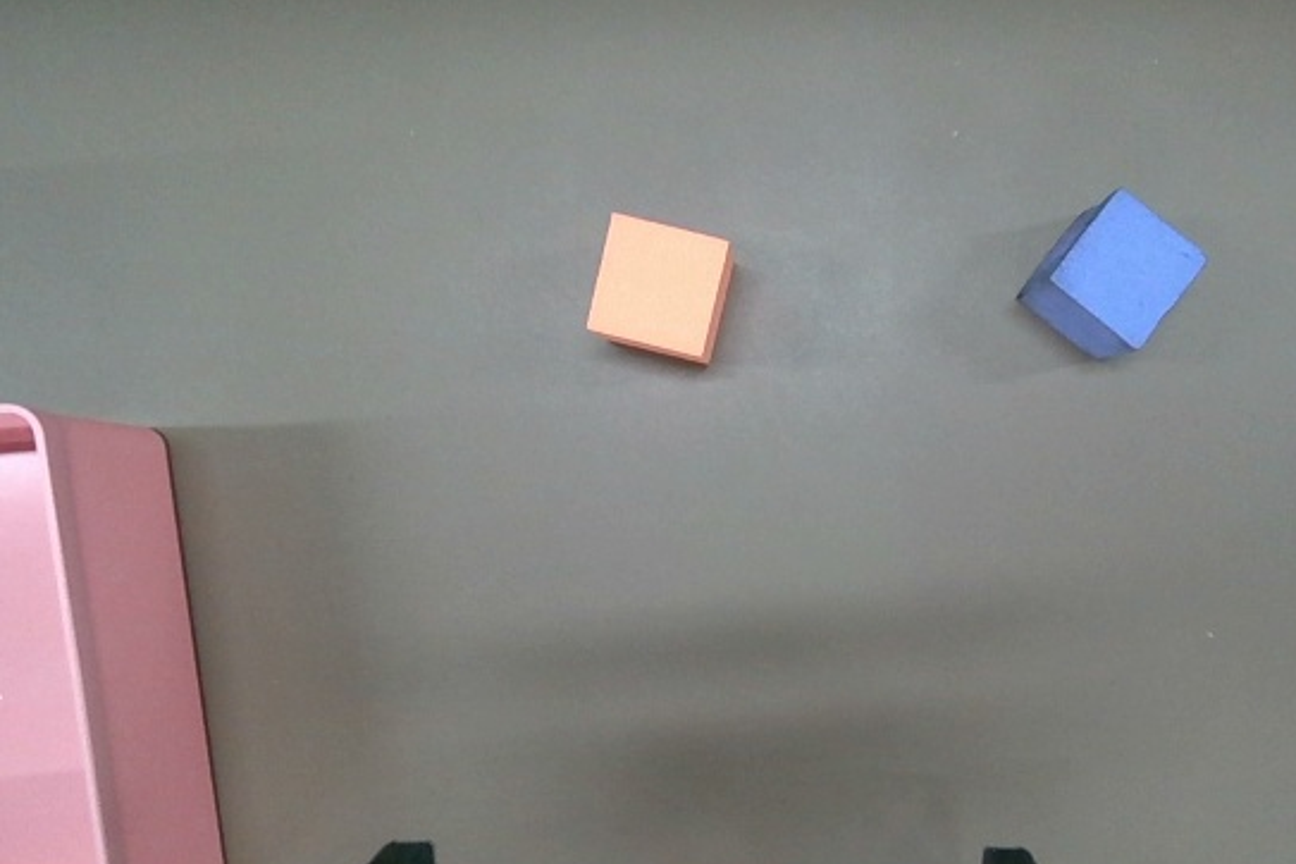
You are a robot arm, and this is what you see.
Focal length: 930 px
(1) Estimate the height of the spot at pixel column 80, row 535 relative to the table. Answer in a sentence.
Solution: It's 9.4 centimeters up.
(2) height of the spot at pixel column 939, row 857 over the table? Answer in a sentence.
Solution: It's 0.0 centimeters up.
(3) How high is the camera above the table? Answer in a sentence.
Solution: It's 52.6 centimeters up.
